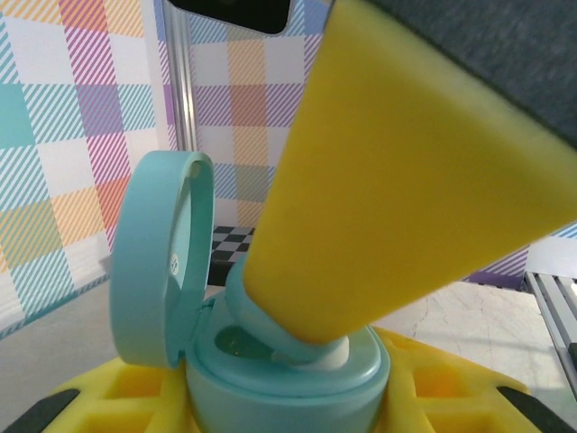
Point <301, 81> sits 715 mm from the camera.
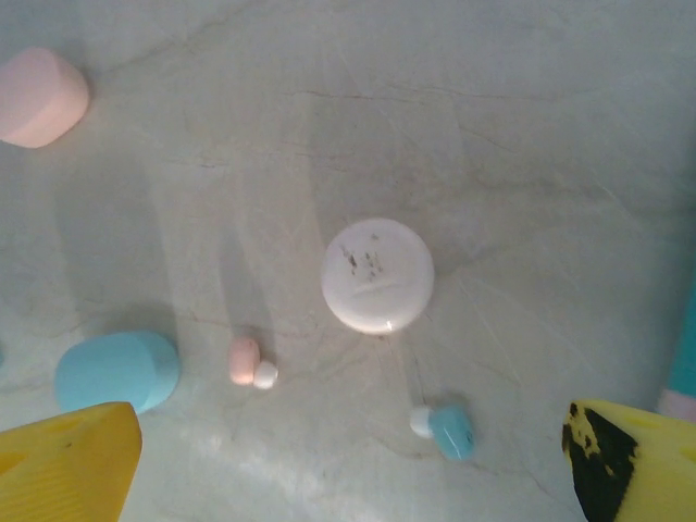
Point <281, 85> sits 218 mm from the camera.
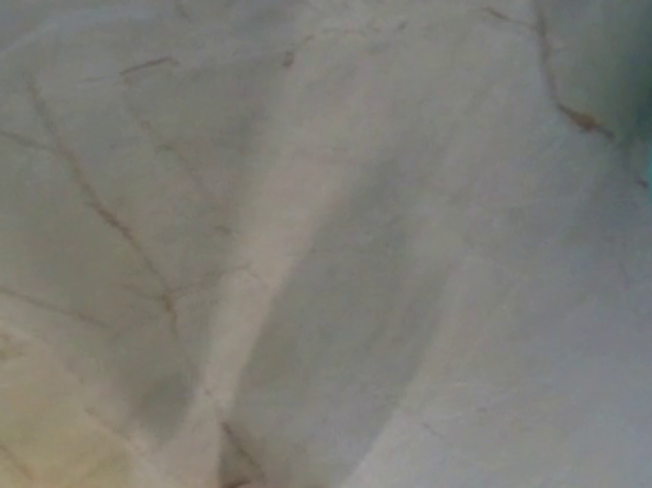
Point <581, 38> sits 88 mm from the camera.
